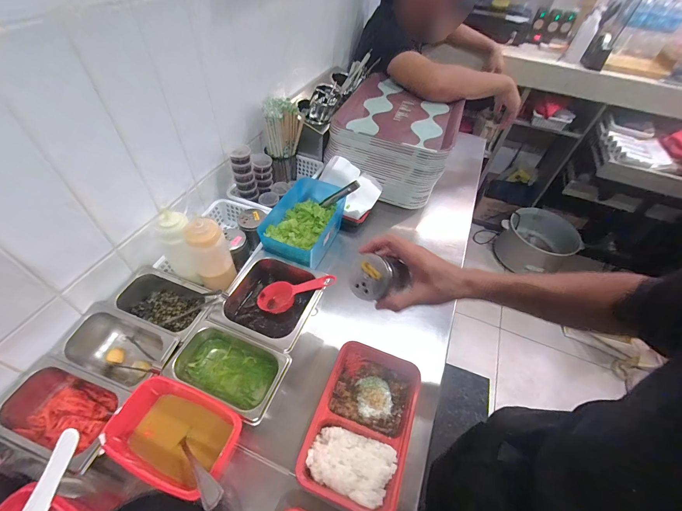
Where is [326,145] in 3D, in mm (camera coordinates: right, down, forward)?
(-40, -293, 796)

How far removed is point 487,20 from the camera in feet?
4.319

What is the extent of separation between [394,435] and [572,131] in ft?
5.487

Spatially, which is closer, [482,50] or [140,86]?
[140,86]

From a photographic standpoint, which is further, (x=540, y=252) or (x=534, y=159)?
(x=534, y=159)

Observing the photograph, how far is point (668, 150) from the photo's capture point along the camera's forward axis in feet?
4.042

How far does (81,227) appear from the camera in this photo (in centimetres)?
44.9

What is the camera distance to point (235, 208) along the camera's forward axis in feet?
2.357

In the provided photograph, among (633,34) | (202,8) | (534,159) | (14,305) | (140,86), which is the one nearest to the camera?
(14,305)

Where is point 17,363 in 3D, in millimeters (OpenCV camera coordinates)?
(-464, 155, 429)

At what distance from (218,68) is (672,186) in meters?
1.630

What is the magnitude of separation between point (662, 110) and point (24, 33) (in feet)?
6.660

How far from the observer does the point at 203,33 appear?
0.555 metres

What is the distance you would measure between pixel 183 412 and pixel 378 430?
299 millimetres

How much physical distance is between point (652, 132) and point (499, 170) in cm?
75.2

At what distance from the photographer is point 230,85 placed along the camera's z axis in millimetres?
675

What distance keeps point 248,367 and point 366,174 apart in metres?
0.530

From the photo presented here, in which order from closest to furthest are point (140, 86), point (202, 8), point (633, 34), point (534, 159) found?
point (140, 86) < point (202, 8) < point (633, 34) < point (534, 159)

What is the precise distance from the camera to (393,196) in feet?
2.619

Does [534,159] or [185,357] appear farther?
[534,159]

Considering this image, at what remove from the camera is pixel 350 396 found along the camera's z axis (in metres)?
0.494

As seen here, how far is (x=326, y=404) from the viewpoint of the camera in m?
0.481

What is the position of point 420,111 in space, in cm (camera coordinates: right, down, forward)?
(23.0, -41.9, 87.0)
